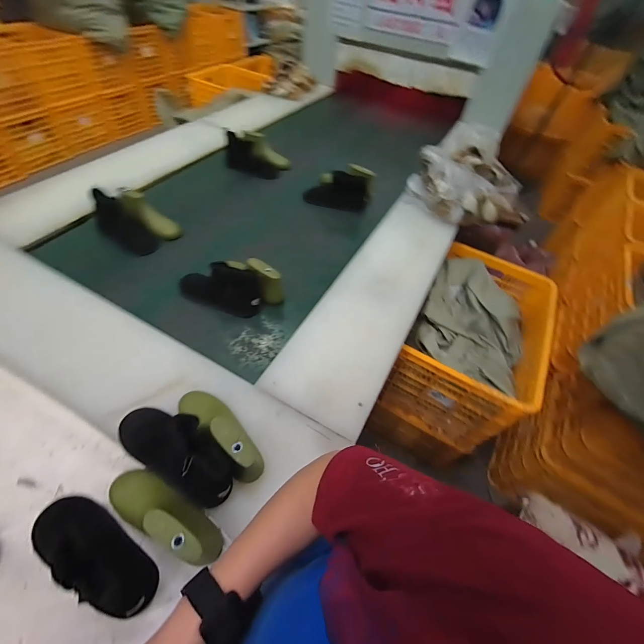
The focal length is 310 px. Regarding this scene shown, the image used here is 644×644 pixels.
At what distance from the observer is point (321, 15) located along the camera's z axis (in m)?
1.753

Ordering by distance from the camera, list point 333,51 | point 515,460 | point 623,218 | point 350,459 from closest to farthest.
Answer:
point 350,459
point 515,460
point 623,218
point 333,51

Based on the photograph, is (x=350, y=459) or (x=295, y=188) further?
(x=295, y=188)

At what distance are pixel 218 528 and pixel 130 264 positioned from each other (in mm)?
792

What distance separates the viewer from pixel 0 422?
0.579m

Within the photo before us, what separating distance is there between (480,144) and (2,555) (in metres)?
1.536

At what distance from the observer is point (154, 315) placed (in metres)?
0.833

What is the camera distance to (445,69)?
66.63 inches

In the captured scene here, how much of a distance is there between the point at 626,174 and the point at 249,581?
240.3cm

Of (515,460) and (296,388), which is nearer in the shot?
(296,388)

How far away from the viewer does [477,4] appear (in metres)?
1.509

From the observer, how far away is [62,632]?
0.423 meters

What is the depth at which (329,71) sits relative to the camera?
1.908 m

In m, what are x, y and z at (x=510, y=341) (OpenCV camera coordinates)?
(0.660, 0.069, 1.074)

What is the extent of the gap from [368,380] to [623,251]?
1.284m

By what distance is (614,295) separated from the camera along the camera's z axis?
3.726ft

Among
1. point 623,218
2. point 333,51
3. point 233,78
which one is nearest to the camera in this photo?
point 623,218

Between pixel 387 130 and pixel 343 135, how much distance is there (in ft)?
0.714

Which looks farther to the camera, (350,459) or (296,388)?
(296,388)

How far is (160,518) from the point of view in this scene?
42.8 cm

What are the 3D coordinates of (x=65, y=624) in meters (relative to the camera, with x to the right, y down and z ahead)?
(-0.357, 0.421, 0.428)

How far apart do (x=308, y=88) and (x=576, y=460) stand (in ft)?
7.545

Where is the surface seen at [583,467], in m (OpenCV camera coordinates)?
(0.819, 0.457, 0.964)
